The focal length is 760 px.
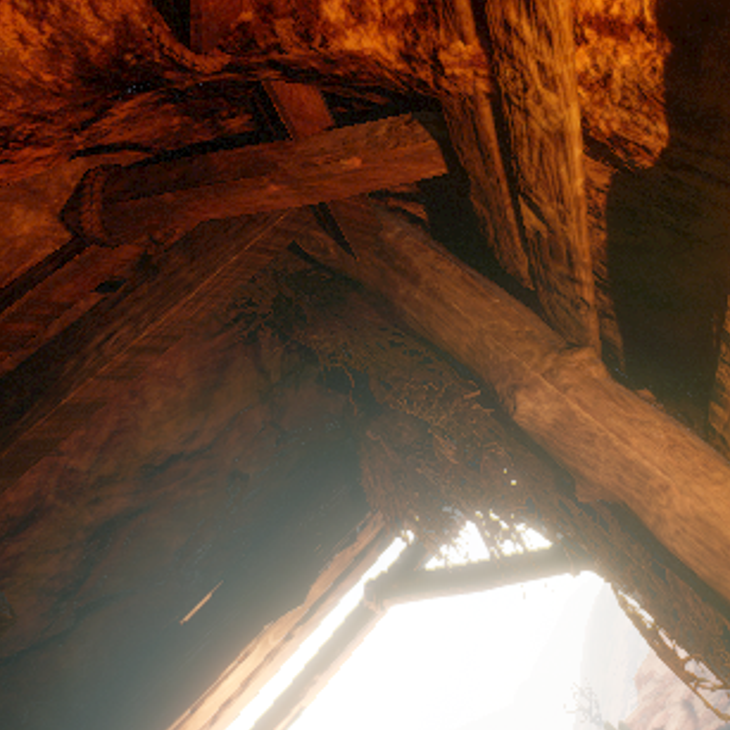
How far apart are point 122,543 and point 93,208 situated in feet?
6.93

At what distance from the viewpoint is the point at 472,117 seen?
203 cm

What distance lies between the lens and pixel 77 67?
218 cm

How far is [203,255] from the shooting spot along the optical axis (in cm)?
313

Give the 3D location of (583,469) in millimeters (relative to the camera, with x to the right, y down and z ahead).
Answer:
(751, 347, 2598)

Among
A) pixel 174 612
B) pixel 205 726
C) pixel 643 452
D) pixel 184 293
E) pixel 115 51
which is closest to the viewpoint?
pixel 115 51

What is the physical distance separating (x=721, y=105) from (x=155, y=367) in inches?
111

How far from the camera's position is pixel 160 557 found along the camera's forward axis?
453 centimetres

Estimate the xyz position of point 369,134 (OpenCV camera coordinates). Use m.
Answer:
(0.02, -0.79, 2.52)

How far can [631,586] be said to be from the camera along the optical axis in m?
2.68

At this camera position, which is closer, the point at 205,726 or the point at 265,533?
the point at 265,533

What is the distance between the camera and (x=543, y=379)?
2.68 meters

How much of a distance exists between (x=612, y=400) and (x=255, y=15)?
1.65m

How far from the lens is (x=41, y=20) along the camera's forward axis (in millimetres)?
2046

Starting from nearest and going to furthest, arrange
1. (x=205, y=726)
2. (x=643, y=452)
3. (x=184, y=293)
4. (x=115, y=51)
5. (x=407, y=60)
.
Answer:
(x=407, y=60) < (x=115, y=51) < (x=643, y=452) < (x=184, y=293) < (x=205, y=726)

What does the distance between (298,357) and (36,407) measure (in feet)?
4.88

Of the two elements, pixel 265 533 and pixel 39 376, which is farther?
pixel 265 533

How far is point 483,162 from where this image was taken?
2.19 meters

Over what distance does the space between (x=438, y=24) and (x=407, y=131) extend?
0.72 meters

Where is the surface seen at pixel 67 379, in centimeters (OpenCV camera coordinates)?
(-104, 2, 304)

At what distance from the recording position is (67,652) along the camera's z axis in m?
4.46

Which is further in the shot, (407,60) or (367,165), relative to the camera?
(367,165)

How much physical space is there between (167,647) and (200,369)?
6.69 ft
